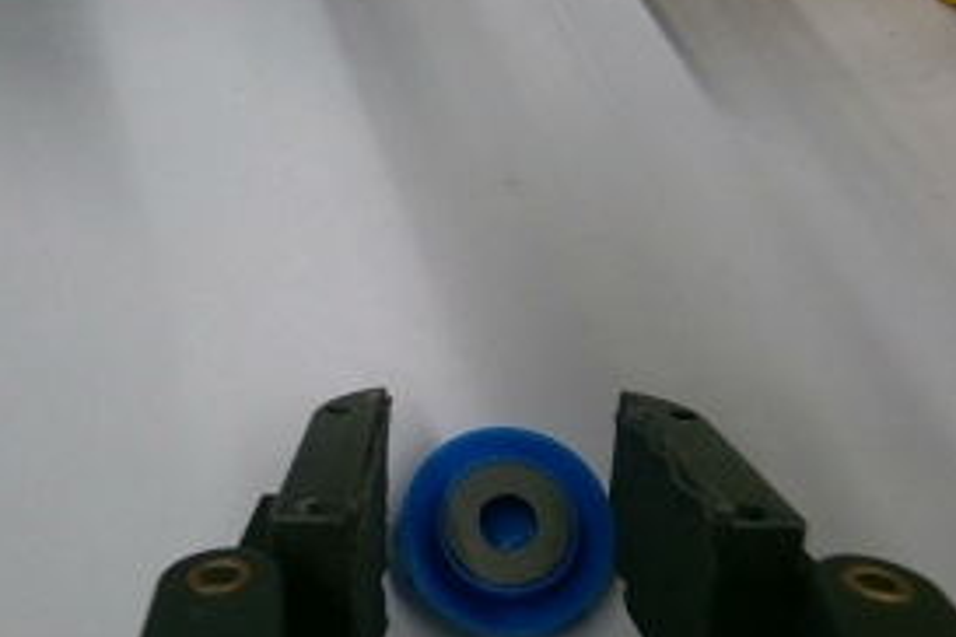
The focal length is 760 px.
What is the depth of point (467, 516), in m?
0.105
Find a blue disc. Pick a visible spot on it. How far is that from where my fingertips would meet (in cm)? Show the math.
Where the fingertips would meet: at (486, 439), depth ≈ 11.2 cm
Blue disc: at (506, 544), depth ≈ 10.5 cm
Forward = object depth - fingertip depth = 10.5 - 11.2 = -0.7 cm
Right of the fingertips ≈ 0.2 cm
Down from the fingertips ≈ 1.4 cm
Total distance = √(forward² + right² + down²) = √((-0.7)² + 0.2² + 1.4²) = 1.6 cm
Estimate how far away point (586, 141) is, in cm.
14.4
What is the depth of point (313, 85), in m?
0.149
